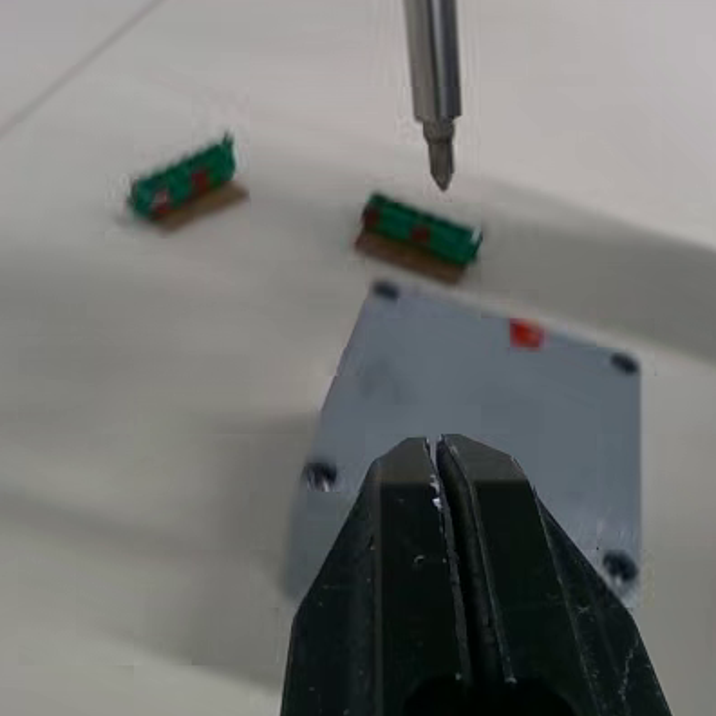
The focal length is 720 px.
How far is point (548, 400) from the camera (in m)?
0.168
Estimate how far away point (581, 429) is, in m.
0.164
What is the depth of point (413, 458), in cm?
8.1
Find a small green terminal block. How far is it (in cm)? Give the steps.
Pixel: (203, 170)
Endpoints: (130, 207), (234, 155)
Size in the image = sqrt((234 - 130)^2 + (207 - 155)^2) = 116 px
Actual size: about 4.4 cm
Distance from the camera = focal length * actual size / size in the image = 720 * 4.4 / 116 = 27.3 cm
